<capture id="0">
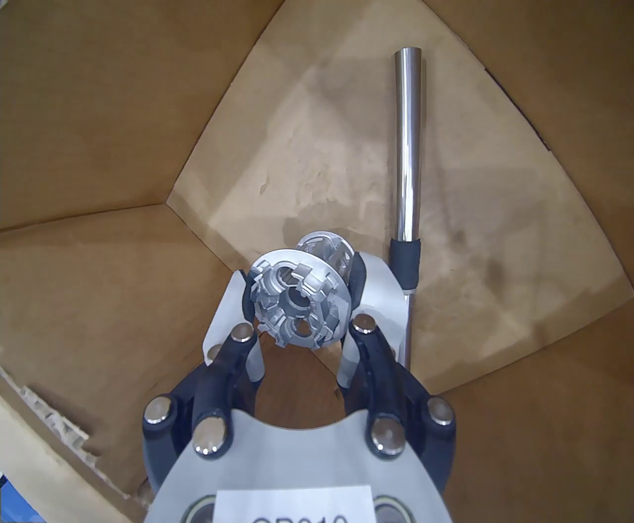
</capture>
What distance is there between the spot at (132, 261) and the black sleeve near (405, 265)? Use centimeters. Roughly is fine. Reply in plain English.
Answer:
The direct distance between the spot at (132, 261) and the black sleeve near (405, 265) works out to 19 cm.
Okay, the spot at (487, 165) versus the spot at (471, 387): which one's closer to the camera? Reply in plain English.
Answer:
In the depth comparison of the spot at (487, 165) and the spot at (471, 387), the closer one is the spot at (487, 165).
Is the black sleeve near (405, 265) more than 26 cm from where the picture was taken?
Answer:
No
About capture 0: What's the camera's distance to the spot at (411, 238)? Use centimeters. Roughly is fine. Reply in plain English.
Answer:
The range from the camera to the spot at (411, 238) is 16 cm.
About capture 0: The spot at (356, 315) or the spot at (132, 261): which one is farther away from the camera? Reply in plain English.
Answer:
Of the spot at (356, 315) and the spot at (132, 261), the one farther from the camera is the spot at (132, 261).
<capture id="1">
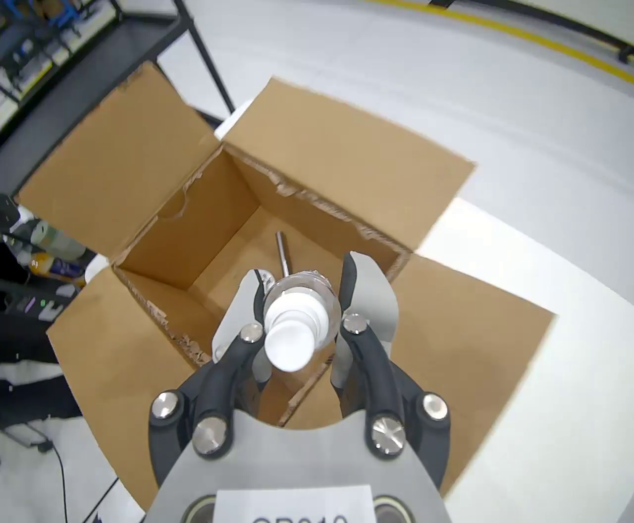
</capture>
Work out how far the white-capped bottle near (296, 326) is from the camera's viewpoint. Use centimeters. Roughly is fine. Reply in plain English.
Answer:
The white-capped bottle near (296, 326) lies at roughly 8 cm from the camera.
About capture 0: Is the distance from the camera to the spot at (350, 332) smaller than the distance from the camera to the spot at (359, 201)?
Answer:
Yes
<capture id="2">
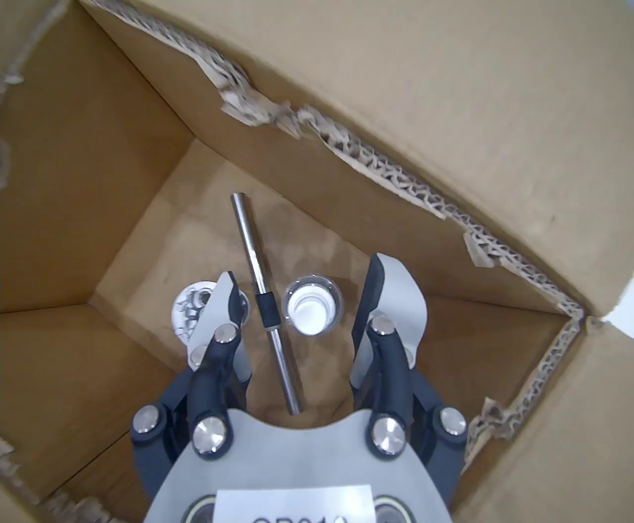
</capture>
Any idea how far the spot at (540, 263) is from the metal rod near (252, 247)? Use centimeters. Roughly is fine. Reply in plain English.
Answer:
Measured point to point, the spot at (540, 263) and the metal rod near (252, 247) are 21 cm apart.
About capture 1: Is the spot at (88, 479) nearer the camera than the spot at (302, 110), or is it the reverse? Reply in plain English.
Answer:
Depth-wise, of the spot at (88, 479) and the spot at (302, 110), the nearer is the spot at (302, 110).
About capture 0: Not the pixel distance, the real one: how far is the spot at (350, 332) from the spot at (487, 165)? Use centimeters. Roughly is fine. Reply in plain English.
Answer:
A straight line from the spot at (350, 332) to the spot at (487, 165) would be 14 cm long.
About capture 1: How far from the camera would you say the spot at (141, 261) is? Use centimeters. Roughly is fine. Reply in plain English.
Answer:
In camera coordinates, the spot at (141, 261) has a depth of 34 cm.
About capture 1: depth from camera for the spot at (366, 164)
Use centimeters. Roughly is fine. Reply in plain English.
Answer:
The spot at (366, 164) is at a depth of 27 cm.
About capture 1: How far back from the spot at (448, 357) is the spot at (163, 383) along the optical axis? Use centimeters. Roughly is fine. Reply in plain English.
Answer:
Depth-wise, the spot at (163, 383) exceeds the spot at (448, 357) by 5 cm.
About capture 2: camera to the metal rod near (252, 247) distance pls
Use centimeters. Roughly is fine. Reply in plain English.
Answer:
The metal rod near (252, 247) has a depth from the camera of 24 cm.
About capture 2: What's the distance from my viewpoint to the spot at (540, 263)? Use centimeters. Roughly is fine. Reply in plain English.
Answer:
The camera is separated from the spot at (540, 263) by 9 cm.
